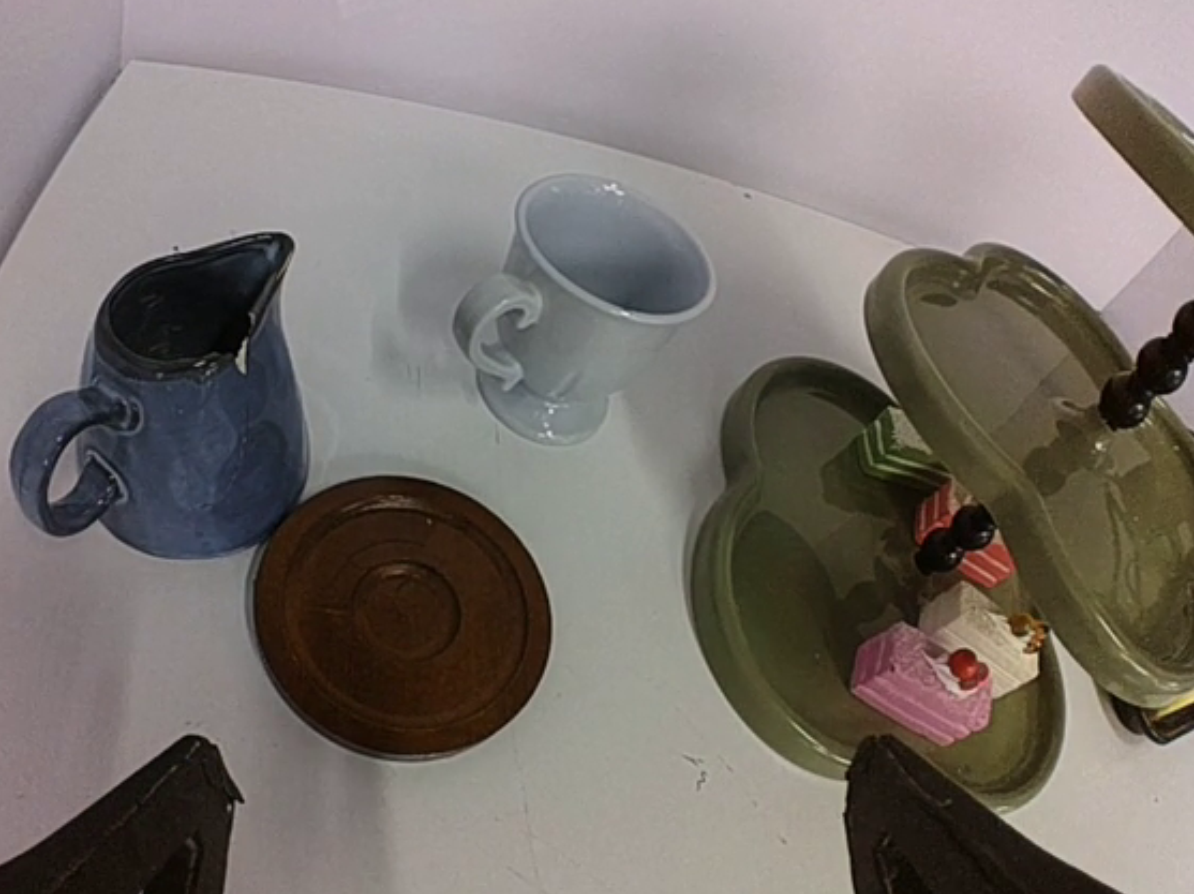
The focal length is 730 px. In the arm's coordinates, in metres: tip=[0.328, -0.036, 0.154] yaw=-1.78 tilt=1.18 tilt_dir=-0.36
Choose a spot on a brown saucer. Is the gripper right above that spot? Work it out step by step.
Brown saucer: at (399, 597)
Going straight down, the gripper lands at: (383, 863)
Offset right in the image ≈ -0.005 m (measured in the arm's xy plane; from this camera angle, the point appears right of the landing spot)
Offset up in the image ≈ 0.096 m
Image right, in the arm's axes = (cos(yaw), sin(yaw)) = (cos(-1.78), sin(-1.78)) = (-0.208, -0.978)
Image up, in the arm's axes = (-sin(yaw), cos(yaw)) = (0.978, -0.208)
Move = offset right × image right + offset up × image up = -0.005 × (-0.208, -0.978) + 0.096 × (0.978, -0.208) = (0.095, -0.015) m
Target = tip + move = (0.328, -0.036) + (0.095, -0.015) = (0.423, -0.051) m
Distance to move = √(0.095² + (-0.015)²) = 0.096 m
Lined up (within 0.02 m)? 0.096 ≥ 0.02, so no
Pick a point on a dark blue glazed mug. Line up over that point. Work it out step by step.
Dark blue glazed mug: at (185, 423)
Going straight down, the gripper lands at: (383, 863)
Offset right in the image ≈ -0.086 m
Offset up in the image ≈ 0.110 m
Image right, in the arm's axes = (cos(yaw), sin(yaw)) = (cos(-1.78), sin(-1.78)) = (-0.208, -0.978)
Image up, in the arm's axes = (-sin(yaw), cos(yaw)) = (0.978, -0.208)
Move = offset right × image right + offset up × image up = -0.086 × (-0.208, -0.978) + 0.110 × (0.978, -0.208) = (0.125, 0.061) m
Target = tip + move = (0.328, -0.036) + (0.125, 0.061) = (0.453, 0.025) m
Distance to move = √(0.125² + 0.061²) = 0.139 m
Already lined up (within 0.02 m)? 0.139 ≥ 0.02, so no
